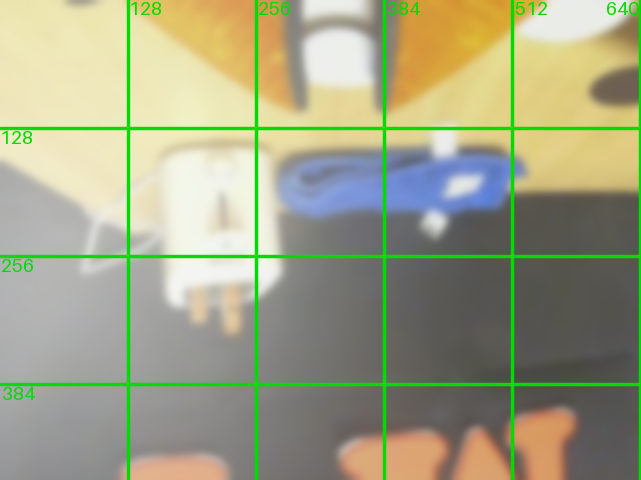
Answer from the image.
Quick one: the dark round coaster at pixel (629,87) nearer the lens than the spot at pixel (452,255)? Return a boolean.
true
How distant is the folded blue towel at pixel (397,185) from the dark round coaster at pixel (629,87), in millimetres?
About 297 mm, straight-line.
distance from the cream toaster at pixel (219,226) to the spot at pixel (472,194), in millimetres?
About 367 mm.
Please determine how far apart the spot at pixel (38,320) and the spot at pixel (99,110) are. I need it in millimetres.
Roughly 369 mm in a straight line.
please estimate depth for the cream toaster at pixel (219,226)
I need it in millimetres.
Close to 438 mm.
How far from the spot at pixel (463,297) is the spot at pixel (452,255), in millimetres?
I'd say 71 mm.
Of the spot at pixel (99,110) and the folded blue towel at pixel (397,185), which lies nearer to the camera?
The nearer one is the spot at pixel (99,110).
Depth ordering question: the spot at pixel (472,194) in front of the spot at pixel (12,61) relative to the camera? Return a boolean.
false
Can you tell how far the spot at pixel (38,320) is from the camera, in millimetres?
Close to 565 mm.
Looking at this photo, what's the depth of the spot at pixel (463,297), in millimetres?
Maybe 651 mm.
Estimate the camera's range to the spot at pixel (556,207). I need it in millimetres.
Approximately 712 mm.
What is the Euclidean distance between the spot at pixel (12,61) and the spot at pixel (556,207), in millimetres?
About 735 mm, straight-line.
